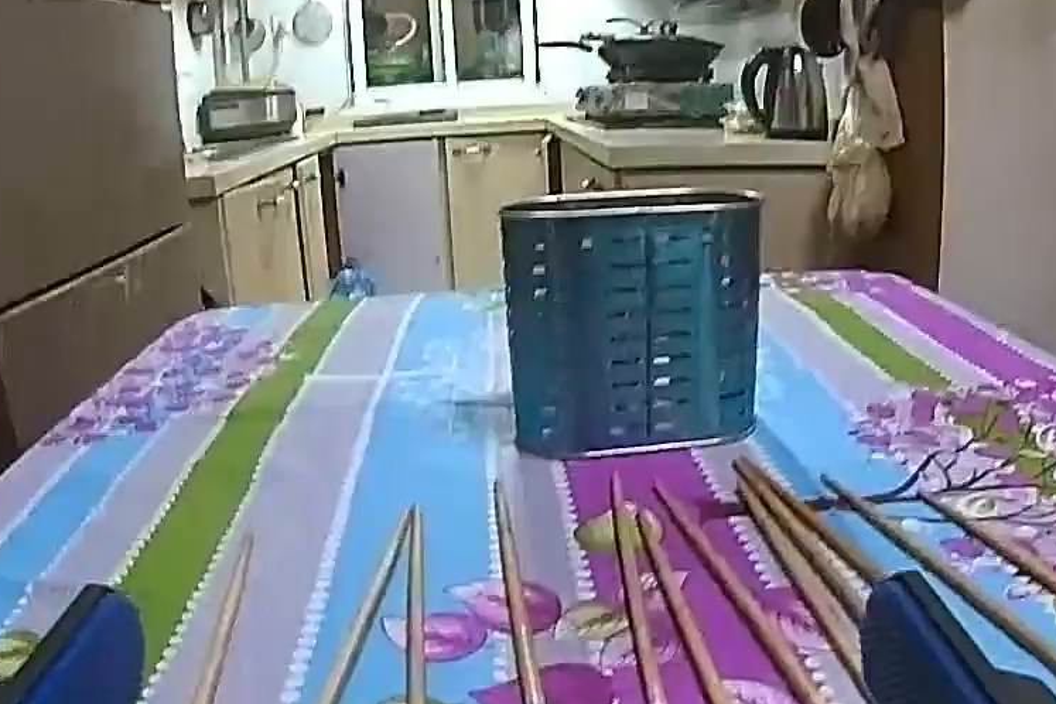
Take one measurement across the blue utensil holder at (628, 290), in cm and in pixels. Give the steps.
Actual size ~ 13.0 cm
Edges: (507, 328), (756, 315)
Apparent size = sqrt((756 - 507)**2 + (328 - 315)**2) = 249 px
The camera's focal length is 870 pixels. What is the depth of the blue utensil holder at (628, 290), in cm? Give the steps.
Depth = focal length * actual size / apparent size = 870 * 13.0 / 249 = 45.4 cm
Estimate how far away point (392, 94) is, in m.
3.504
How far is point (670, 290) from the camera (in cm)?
42.9
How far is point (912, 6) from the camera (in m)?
1.349
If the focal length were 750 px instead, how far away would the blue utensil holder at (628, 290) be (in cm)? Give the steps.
Depth = focal length * actual size / apparent size = 750 * 13.0 / 249 = 39.2 cm
